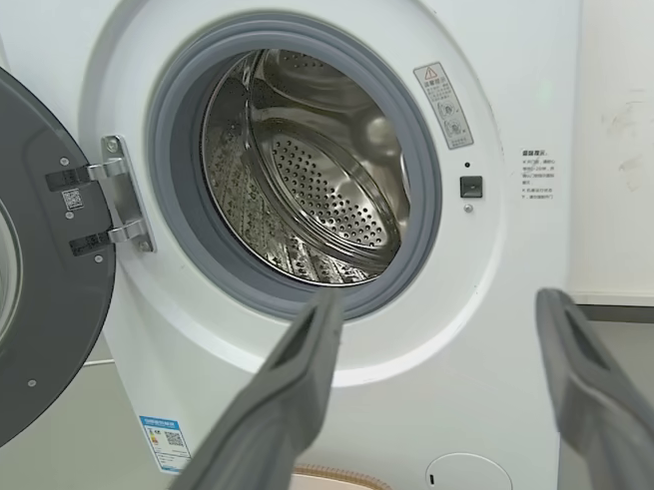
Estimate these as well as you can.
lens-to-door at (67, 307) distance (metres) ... 0.611
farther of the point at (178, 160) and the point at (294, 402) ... point at (178, 160)
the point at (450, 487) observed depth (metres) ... 0.614
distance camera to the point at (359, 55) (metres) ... 0.474
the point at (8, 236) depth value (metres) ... 0.563
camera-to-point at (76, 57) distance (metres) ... 0.584
